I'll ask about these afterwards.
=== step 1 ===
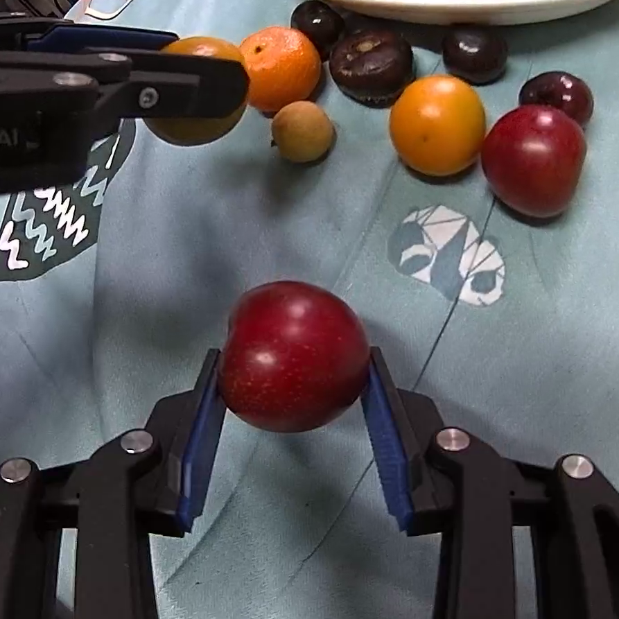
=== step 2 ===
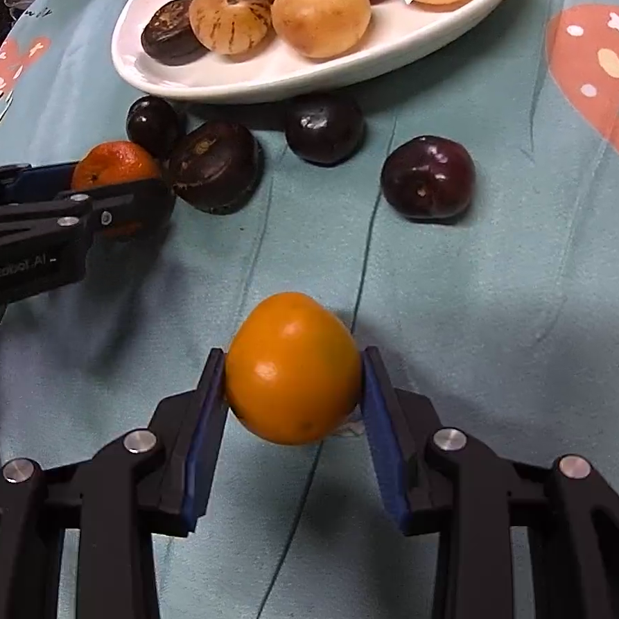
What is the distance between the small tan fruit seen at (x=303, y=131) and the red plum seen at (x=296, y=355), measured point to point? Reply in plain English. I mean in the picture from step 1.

About 109 mm, straight-line.

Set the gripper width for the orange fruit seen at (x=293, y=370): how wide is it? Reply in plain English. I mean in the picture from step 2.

37 mm wide.

